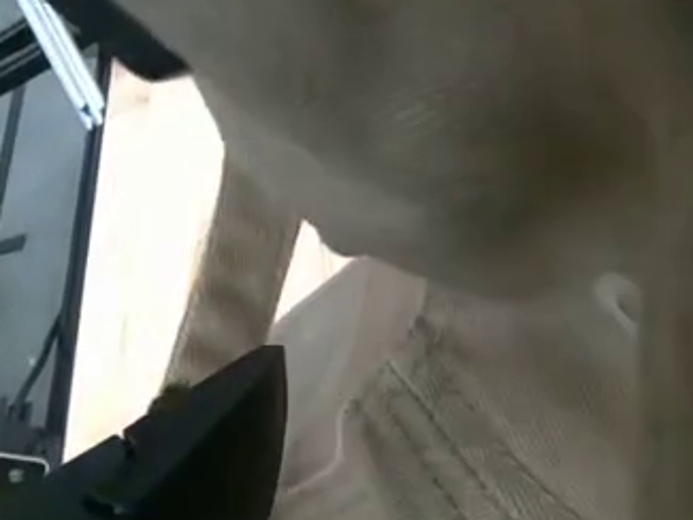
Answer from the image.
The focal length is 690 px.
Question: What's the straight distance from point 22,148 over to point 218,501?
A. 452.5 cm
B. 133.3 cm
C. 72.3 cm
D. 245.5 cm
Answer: D. 245.5 cm

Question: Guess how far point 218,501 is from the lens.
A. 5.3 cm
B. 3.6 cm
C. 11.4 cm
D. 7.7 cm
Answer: D. 7.7 cm

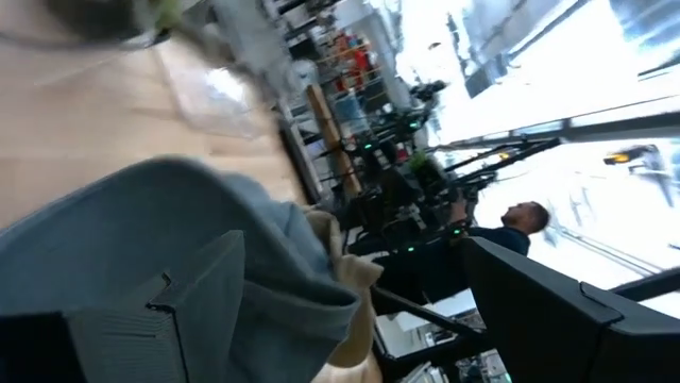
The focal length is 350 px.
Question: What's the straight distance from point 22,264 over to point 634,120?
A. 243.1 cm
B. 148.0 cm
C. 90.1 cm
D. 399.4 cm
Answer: D. 399.4 cm

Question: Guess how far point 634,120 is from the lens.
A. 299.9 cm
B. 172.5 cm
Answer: A. 299.9 cm

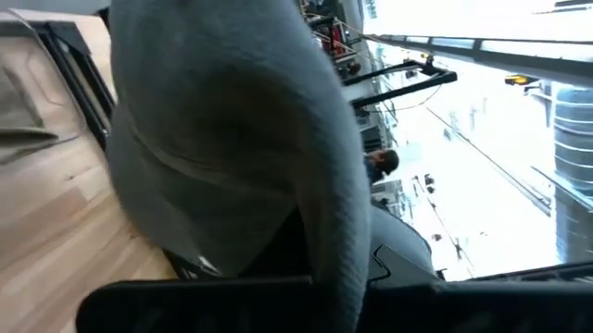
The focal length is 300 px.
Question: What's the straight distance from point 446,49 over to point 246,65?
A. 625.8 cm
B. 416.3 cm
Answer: B. 416.3 cm

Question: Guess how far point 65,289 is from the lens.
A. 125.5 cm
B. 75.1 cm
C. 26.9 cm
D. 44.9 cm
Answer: D. 44.9 cm

